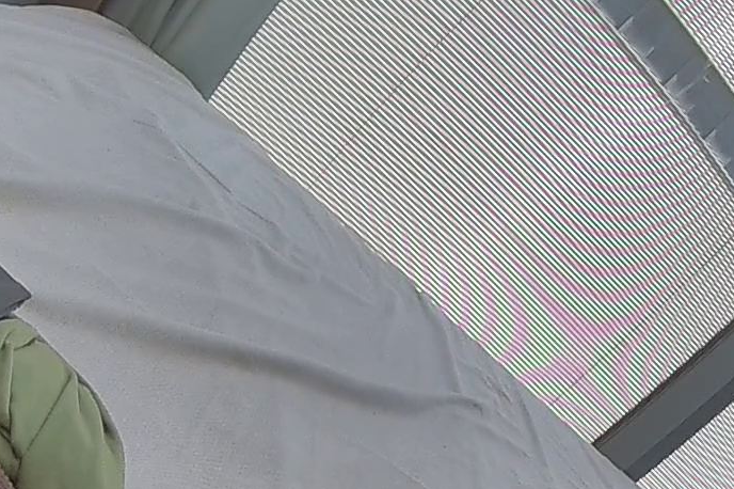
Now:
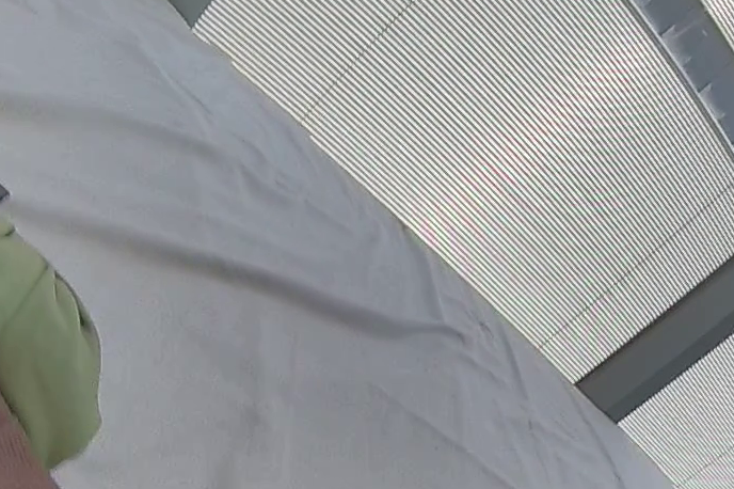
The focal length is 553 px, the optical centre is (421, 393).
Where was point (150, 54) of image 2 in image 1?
[167, 132]
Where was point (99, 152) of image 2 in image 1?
[118, 238]
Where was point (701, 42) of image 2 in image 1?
[704, 89]
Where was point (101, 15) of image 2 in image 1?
[117, 92]
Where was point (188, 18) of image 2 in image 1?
[204, 91]
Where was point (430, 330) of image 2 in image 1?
[448, 399]
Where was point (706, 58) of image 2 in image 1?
[710, 105]
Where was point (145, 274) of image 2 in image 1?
[165, 366]
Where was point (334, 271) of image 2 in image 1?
[351, 346]
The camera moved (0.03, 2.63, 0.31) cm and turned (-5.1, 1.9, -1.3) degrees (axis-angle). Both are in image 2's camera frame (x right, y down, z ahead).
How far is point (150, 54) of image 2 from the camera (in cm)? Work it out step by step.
Same point in image 1: (167, 132)
Lens distortion: too large to triangulate
Depth ≈ 61.3 cm
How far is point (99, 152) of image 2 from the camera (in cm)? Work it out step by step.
Same point in image 1: (118, 238)
Lens distortion: too large to triangulate
Depth ≈ 39.3 cm
